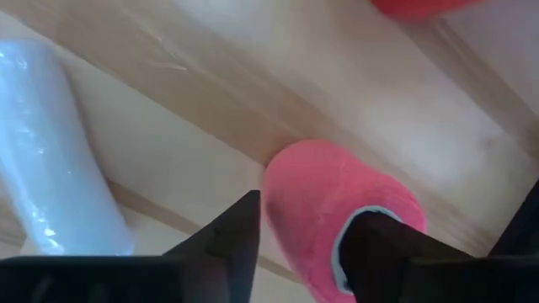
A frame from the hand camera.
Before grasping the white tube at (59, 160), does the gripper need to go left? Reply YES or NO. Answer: YES
